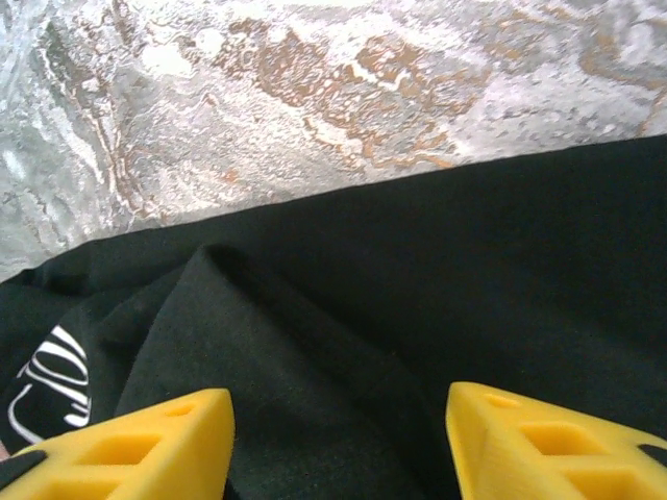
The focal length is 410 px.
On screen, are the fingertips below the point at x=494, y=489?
No

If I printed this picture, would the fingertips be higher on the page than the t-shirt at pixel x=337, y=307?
No

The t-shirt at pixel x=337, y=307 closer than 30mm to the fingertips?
No

